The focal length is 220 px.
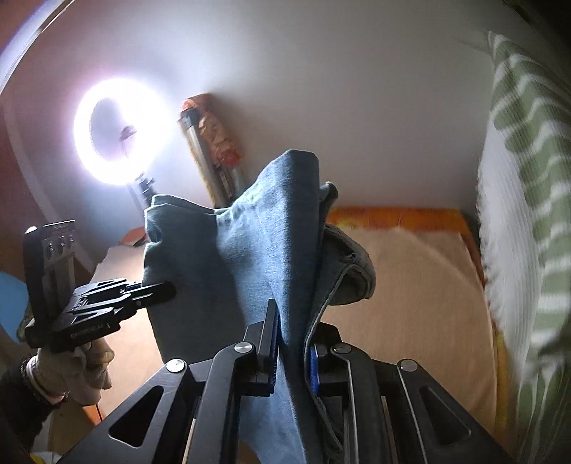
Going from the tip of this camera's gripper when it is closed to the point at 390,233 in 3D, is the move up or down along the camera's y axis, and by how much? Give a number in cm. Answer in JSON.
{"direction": "up", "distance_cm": 6.1}

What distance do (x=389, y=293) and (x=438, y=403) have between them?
0.280 metres

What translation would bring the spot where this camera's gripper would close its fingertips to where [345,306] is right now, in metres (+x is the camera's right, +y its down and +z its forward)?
(0.083, 0.051, 0.177)

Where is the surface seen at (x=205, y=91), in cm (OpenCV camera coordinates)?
(-16.5, -31.3, 33.9)

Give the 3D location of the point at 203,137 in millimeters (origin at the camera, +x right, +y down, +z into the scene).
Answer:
(-164, -212, 367)

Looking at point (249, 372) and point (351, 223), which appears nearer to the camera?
point (249, 372)

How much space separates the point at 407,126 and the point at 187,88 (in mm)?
438

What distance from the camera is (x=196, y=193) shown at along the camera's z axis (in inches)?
21.29

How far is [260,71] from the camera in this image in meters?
0.299

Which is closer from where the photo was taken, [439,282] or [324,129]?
[439,282]

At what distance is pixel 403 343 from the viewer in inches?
9.52

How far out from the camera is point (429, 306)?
26.4 cm

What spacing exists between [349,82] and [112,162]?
552 millimetres

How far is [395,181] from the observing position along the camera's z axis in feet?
1.296

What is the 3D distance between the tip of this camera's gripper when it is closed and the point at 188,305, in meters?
0.121

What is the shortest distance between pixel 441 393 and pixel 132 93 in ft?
2.122

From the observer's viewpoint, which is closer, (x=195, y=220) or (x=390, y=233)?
(x=195, y=220)

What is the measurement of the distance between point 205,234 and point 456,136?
44.2cm

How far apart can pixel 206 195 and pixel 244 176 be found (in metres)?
0.140

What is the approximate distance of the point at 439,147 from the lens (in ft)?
1.017

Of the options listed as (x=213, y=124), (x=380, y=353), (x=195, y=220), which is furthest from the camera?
(x=213, y=124)

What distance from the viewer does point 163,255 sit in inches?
7.74

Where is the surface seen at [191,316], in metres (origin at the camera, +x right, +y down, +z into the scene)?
(-0.094, 0.068, 0.193)

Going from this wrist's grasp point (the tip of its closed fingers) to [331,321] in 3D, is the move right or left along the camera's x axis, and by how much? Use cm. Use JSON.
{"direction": "right", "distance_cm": 6.0}

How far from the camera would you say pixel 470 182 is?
0.327 metres

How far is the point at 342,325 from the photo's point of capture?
0.942ft

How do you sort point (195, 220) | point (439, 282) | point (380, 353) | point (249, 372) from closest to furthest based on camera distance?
1. point (249, 372)
2. point (195, 220)
3. point (380, 353)
4. point (439, 282)
